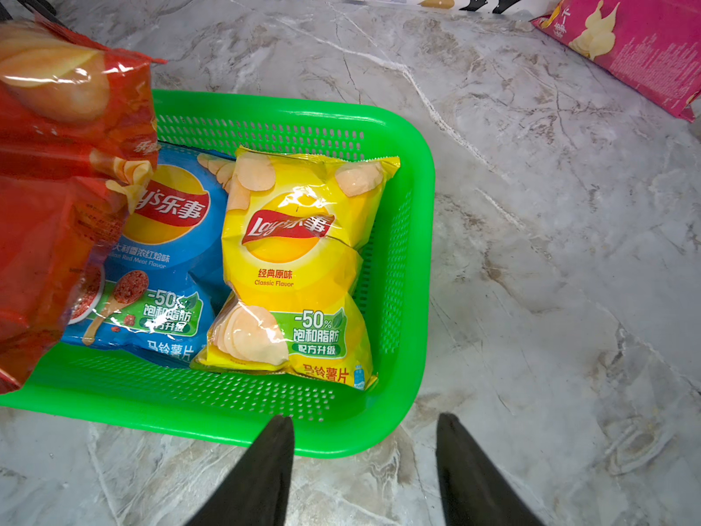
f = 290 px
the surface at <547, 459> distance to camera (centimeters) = 25.7
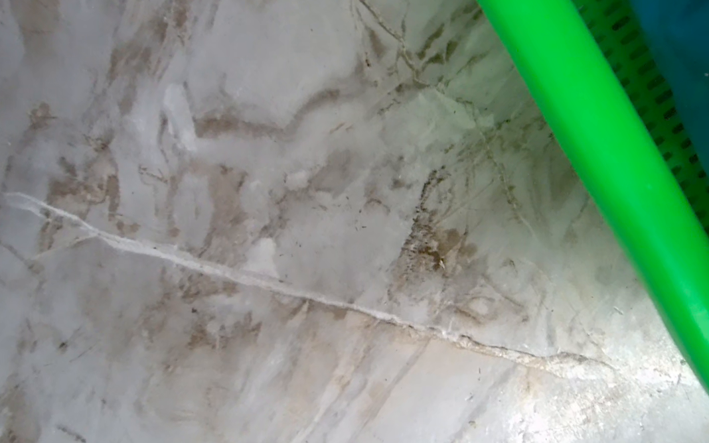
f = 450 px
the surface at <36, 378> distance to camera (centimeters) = 23.9
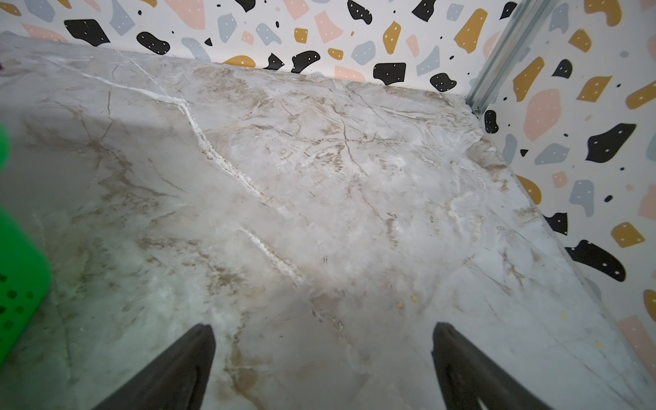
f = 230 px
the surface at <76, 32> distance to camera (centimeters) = 37.1
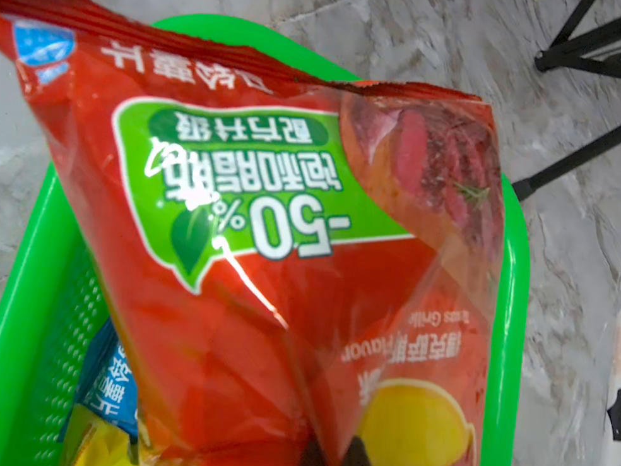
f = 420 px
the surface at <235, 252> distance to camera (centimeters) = 8.3
